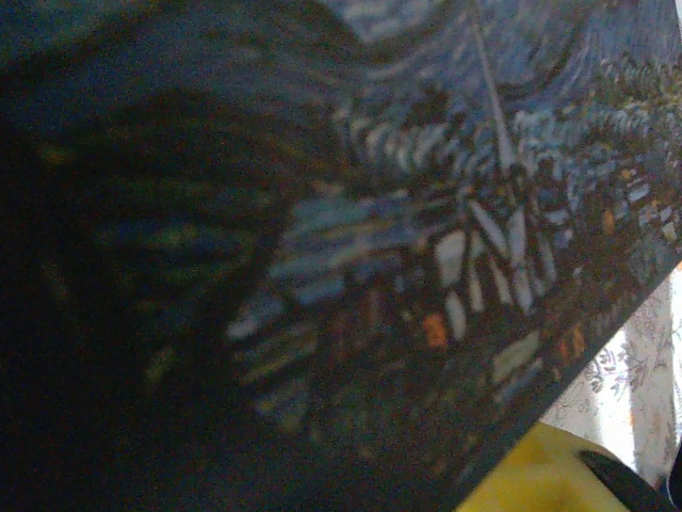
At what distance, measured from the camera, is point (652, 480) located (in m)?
0.298

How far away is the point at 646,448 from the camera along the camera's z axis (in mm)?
294

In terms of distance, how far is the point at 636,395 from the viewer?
0.284m

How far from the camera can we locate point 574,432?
22.5cm

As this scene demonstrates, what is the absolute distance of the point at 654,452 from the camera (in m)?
0.303

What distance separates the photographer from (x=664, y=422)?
0.319m

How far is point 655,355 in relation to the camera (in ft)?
1.022

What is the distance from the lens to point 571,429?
0.728ft

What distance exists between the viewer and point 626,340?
0.898 feet
